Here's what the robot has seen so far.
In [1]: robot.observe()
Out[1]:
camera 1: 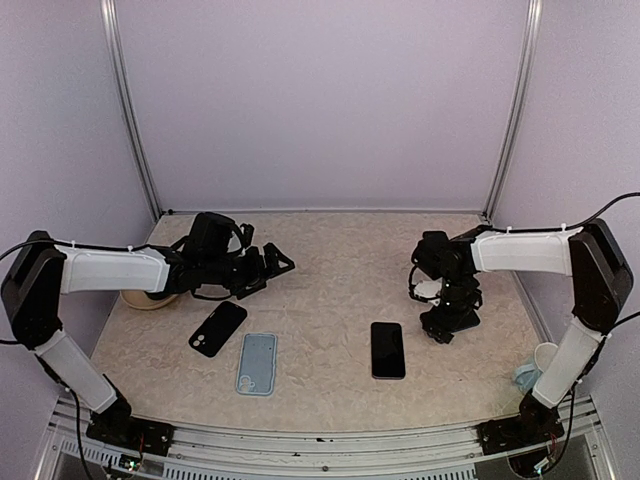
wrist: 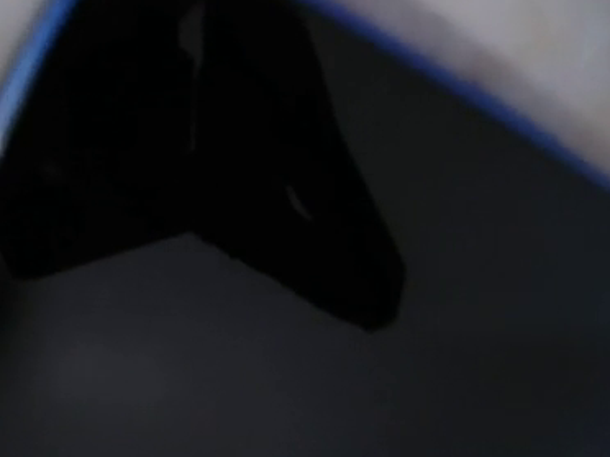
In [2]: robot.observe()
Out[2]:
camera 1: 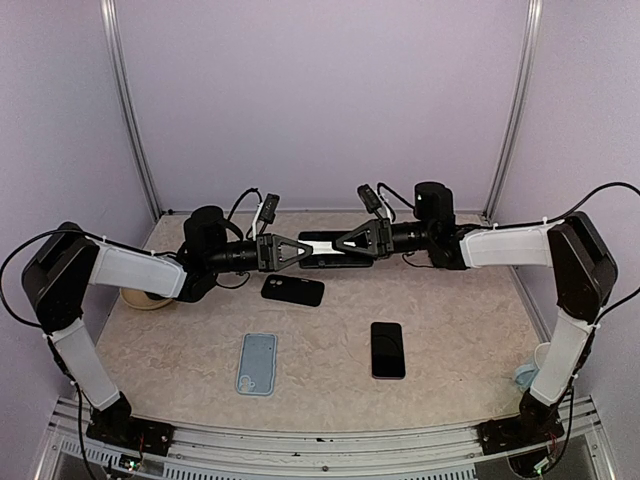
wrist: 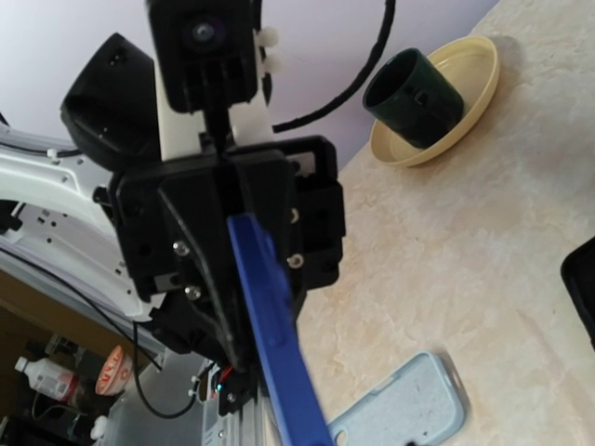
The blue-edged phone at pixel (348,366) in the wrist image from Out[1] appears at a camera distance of 115 millimetres.
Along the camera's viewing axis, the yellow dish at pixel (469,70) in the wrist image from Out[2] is 549 millimetres out.
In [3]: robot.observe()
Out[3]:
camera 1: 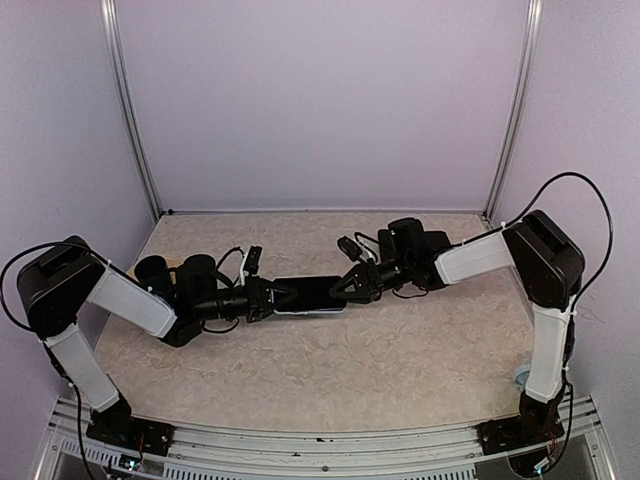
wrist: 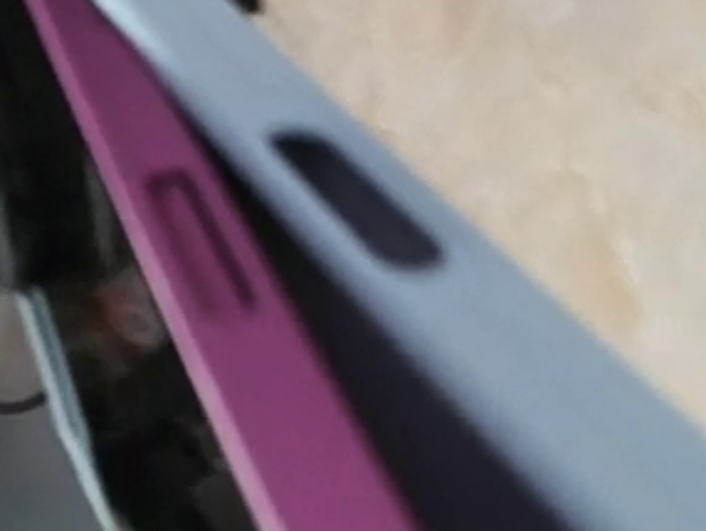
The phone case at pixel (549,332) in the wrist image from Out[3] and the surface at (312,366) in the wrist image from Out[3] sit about 14 millimetres from each other.
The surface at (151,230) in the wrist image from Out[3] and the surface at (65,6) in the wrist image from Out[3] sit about 34 millimetres from each other.
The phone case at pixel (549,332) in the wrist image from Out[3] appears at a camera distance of 74 millimetres.
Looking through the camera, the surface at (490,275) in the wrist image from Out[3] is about 78 millimetres away.
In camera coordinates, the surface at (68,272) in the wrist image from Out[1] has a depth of 91 millimetres.
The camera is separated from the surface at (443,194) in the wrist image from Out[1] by 105 millimetres.
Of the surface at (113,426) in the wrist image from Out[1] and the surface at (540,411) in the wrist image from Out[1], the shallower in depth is the surface at (113,426) in the wrist image from Out[1].
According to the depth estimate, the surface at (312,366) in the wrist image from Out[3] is 74 millimetres from the camera.
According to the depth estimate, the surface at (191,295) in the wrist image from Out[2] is 190 millimetres from the camera.
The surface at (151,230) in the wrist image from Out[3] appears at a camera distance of 83 millimetres.
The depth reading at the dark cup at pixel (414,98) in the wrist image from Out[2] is 479 millimetres.
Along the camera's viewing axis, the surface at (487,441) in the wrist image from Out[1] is 136 millimetres out.
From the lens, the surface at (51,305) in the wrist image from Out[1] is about 93 millimetres away.
